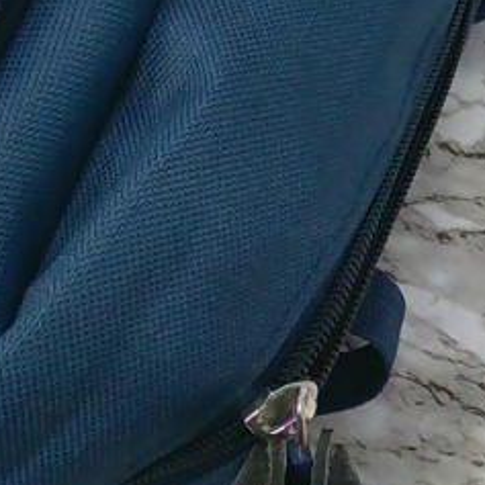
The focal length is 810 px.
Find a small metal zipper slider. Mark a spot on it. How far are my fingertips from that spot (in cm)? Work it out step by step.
Where the fingertips would meet: pixel (306, 462), depth ≈ 14.9 cm
Small metal zipper slider: pixel (281, 414), depth ≈ 13.6 cm
Ahead = object depth - fingertip depth = 13.6 - 14.9 = -1.3 cm
Right of the fingertips ≈ -0.4 cm
Down from the fingertips ≈ -1.0 cm
Total distance = sqrt(ahead^2 + right^2 + down^2) = sqrt((-1.3)^2 + (-0.4)^2 + (-1.0)^2) = 1.7 cm
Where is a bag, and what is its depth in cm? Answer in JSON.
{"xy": [54, 142], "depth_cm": 11.9}
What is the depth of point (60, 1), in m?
0.118
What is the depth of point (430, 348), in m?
0.235
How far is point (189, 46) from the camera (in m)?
0.122
